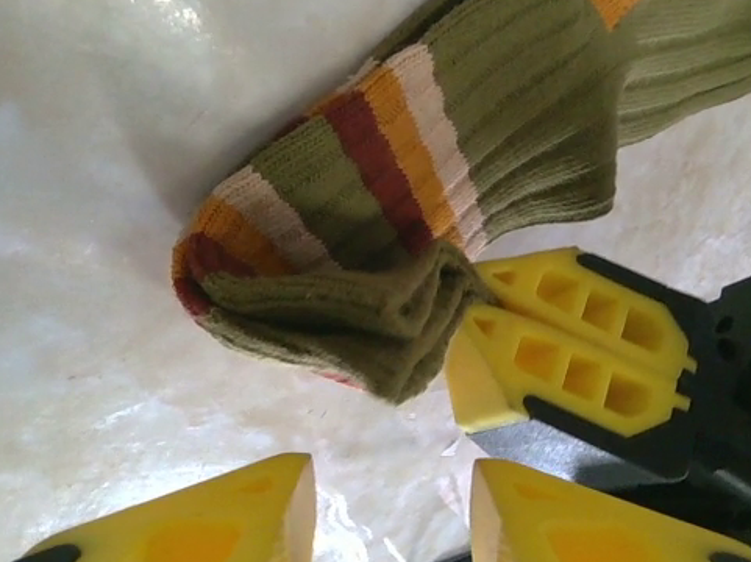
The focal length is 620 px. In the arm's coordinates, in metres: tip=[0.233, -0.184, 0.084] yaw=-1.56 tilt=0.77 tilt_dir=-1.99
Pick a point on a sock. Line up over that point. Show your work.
Sock: pixel (322, 261)
Spot straight below the gripper: (227, 307)
Gap right in the picture ≈ 0.030 m
Gap up in the picture ≈ -0.013 m, ignoring height (the point only appears above the landing spot because of the viewpoint)
Picture right, in the arm's axes = (cos(yaw), sin(yaw)) = (cos(-1.56), sin(-1.56)) = (0.011, -1.000)
Picture up, in the arm's axes = (-sin(yaw), cos(yaw)) = (1.000, 0.011)
Move = gap right × picture right + gap up × picture up = 0.030 × (0.011, -1.000) + (-0.013) × (1.000, 0.011) = (-0.013, -0.030) m
New position = tip + move = (0.233, -0.184) + (-0.013, -0.030) = (0.220, -0.214) m
Distance to move = √((-0.013)² + (-0.030)²) = 0.033 m
Lined up to begin with (within 0.02 m)? 0.033 ≥ 0.02, so no
